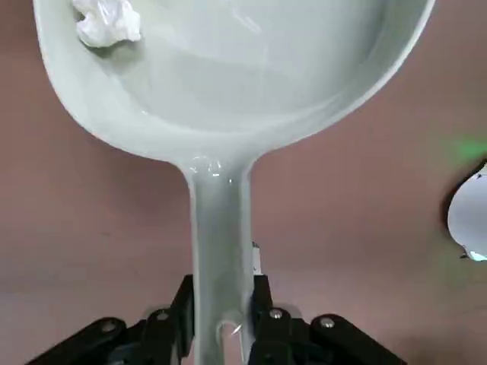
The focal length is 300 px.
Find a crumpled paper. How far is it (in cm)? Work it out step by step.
Position in the image: (108, 21)
Endpoints: (77, 24), (140, 24)
Apparent size = 140 - 77 = 63 px
Real size ~ 3.8 cm
Distance = focal length * real size / apparent size = 300 * 3.8 / 63 = 18.1 cm
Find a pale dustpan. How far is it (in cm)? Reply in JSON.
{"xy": [228, 115], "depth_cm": 19.2}
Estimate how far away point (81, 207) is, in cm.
41.1
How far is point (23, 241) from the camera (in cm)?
41.1
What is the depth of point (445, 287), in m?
0.548
